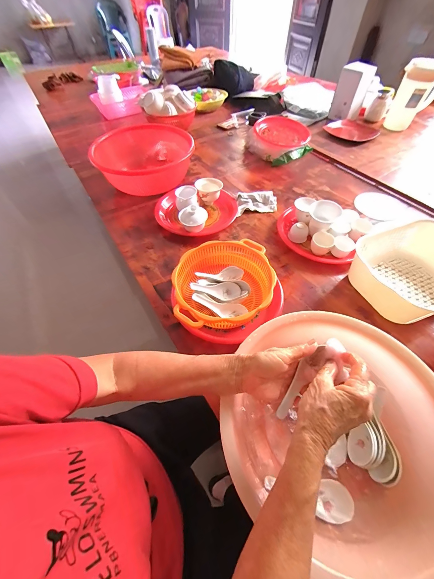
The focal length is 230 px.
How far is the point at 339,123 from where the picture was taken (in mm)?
1113

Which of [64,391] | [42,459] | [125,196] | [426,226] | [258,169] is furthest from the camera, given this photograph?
[258,169]

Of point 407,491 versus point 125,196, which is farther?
point 125,196

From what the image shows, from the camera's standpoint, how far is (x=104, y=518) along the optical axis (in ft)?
0.76

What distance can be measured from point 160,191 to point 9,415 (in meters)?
0.78

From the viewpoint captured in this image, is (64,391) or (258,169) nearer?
(64,391)

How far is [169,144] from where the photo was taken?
3.229 ft

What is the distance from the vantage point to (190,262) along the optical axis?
560 millimetres

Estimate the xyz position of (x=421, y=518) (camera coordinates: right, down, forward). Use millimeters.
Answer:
(252, 283, 286)

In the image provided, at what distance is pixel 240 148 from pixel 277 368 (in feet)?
3.64

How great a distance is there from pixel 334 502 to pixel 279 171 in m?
0.98

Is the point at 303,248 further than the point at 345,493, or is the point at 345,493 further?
the point at 303,248

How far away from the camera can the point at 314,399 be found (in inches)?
10.49

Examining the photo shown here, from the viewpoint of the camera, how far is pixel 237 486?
28.2cm

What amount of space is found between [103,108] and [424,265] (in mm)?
1613

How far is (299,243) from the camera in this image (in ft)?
2.22

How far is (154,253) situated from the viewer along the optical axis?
2.197ft

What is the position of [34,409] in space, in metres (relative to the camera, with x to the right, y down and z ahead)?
(-0.179, 0.117, 0.226)

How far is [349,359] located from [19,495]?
35.3 cm

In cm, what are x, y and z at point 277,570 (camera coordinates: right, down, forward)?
(5.1, 23.8, 19.7)

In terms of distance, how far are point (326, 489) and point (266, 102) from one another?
58.74 inches

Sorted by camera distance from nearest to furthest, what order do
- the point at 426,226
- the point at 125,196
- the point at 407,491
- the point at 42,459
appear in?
1. the point at 42,459
2. the point at 407,491
3. the point at 426,226
4. the point at 125,196

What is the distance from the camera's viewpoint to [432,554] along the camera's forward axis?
0.25 metres
